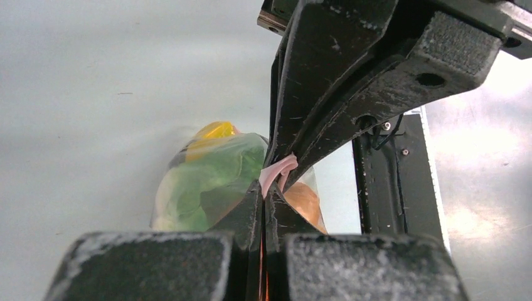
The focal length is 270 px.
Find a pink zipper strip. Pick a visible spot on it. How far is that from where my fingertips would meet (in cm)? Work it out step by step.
Where the fingertips would meet: at (264, 185), depth ≈ 14.9 cm
Pink zipper strip: at (280, 168), depth ≈ 13.2 cm
Ahead = object depth - fingertip depth = 13.2 - 14.9 = -1.7 cm
Right of the fingertips ≈ 0.8 cm
Down from the fingertips ≈ -1.0 cm
Total distance = √(ahead² + right² + down²) = √((-1.7)² + 0.8² + (-1.0)²) = 2.1 cm
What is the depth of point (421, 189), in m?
0.450
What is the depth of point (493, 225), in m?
0.448
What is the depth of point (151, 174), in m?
0.431
